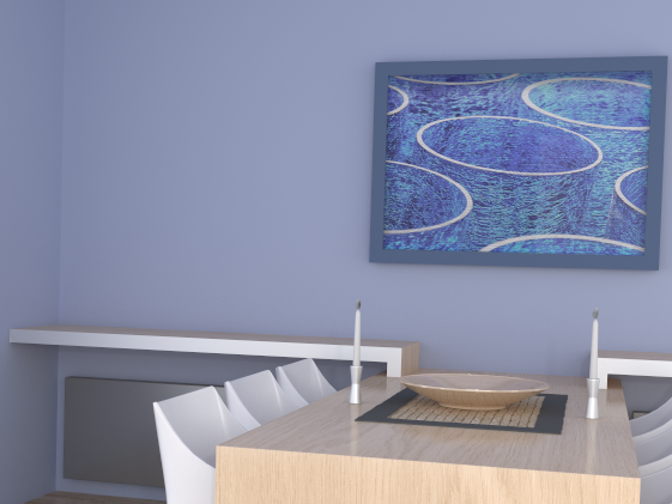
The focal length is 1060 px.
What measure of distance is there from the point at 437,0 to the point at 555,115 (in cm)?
76

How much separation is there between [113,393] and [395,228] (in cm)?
160

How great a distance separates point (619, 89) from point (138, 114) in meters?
2.25

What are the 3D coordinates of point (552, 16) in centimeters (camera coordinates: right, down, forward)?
(95, -103, 473)

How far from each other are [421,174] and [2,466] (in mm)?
2322

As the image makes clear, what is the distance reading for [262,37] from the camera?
505 centimetres

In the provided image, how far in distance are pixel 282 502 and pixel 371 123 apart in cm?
266

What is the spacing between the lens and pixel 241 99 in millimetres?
5071

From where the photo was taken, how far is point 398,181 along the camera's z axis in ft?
15.8

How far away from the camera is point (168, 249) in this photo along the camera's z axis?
16.9ft

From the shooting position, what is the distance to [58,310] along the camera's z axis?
17.3ft

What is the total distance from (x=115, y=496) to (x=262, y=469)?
9.36 feet

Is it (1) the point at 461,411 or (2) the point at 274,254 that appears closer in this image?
(1) the point at 461,411

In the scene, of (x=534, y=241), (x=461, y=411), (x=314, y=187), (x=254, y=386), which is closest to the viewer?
(x=461, y=411)

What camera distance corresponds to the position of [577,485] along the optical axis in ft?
7.84

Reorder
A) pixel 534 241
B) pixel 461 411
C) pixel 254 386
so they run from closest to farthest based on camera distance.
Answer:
pixel 461 411 < pixel 254 386 < pixel 534 241

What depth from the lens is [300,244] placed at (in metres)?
4.99

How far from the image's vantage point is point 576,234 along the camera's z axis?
4618 mm

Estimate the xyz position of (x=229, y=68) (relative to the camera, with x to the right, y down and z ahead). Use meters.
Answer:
(-0.51, -0.87, 5.09)

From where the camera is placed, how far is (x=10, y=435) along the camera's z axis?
15.9ft

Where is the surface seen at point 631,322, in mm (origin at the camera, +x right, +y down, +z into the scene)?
(1279, 307, 4621)

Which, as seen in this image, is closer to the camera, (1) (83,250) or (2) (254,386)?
(2) (254,386)

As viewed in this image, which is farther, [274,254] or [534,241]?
[274,254]
